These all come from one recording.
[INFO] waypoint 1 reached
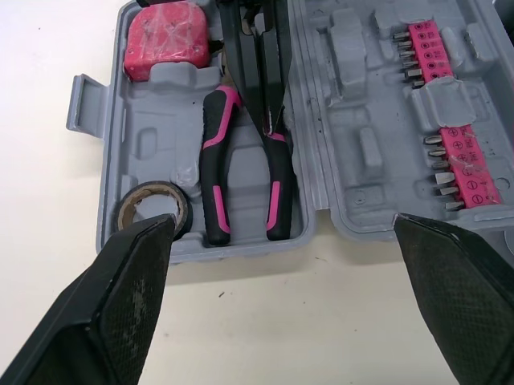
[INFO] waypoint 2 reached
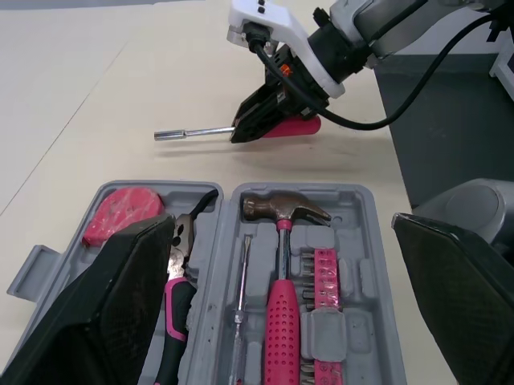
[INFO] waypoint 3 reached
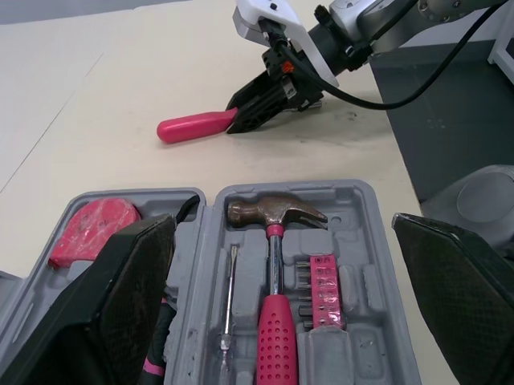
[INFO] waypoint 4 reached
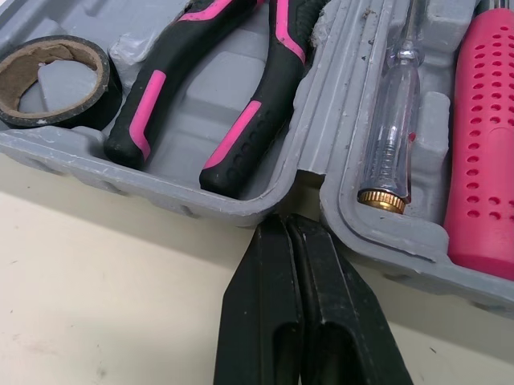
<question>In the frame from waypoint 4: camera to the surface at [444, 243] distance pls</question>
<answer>0.080 meters</answer>
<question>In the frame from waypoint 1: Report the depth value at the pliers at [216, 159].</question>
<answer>0.182 meters</answer>
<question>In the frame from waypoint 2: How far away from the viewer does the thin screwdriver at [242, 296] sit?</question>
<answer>0.224 meters</answer>
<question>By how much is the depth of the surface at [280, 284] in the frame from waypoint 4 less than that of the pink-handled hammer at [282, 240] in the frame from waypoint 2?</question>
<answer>0.185 meters</answer>
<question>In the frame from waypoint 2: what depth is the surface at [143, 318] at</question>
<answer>0.073 meters</answer>
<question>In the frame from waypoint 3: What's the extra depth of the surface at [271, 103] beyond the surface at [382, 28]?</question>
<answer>0.043 meters</answer>
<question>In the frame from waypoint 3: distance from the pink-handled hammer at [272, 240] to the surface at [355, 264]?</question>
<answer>0.057 meters</answer>
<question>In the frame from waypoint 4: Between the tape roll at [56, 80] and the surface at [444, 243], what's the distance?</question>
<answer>0.137 meters</answer>
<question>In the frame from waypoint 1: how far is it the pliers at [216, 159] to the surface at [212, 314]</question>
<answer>0.087 meters</answer>
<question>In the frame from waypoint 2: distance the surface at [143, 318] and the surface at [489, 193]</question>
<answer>0.374 meters</answer>
